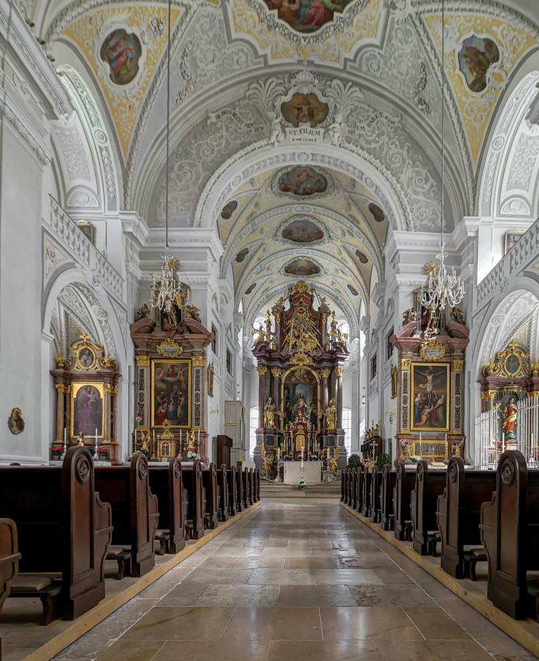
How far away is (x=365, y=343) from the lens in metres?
27.7

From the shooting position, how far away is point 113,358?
15723mm

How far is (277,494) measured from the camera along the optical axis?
21566mm

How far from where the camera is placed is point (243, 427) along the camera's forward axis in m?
28.1

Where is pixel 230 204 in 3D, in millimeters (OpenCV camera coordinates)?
(-1162, -3741, 19659)

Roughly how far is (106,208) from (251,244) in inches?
379

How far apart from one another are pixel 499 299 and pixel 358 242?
33.6 feet

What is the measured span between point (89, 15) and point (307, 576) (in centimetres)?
1125

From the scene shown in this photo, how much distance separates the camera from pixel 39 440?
30.8ft

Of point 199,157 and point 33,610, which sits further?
point 199,157

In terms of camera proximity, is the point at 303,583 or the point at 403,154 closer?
the point at 303,583

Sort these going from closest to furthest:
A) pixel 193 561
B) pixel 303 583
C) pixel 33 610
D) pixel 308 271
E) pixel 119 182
pixel 33 610, pixel 303 583, pixel 193 561, pixel 119 182, pixel 308 271

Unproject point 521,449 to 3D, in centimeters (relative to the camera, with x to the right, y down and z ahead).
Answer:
(553, 263, 1433)

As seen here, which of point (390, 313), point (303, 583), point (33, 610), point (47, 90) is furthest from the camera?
point (390, 313)

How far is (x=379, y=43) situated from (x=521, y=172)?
4282 millimetres

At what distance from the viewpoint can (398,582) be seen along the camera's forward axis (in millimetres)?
5436

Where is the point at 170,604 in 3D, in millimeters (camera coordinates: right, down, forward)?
(-683, 1904, 4637)

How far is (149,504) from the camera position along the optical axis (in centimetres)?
572

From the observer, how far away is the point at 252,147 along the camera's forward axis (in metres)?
17.4

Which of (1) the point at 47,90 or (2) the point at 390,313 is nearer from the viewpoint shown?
(1) the point at 47,90

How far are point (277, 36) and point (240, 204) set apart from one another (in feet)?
19.8

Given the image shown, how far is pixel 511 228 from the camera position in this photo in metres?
15.0

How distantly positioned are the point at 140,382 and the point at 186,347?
145 centimetres
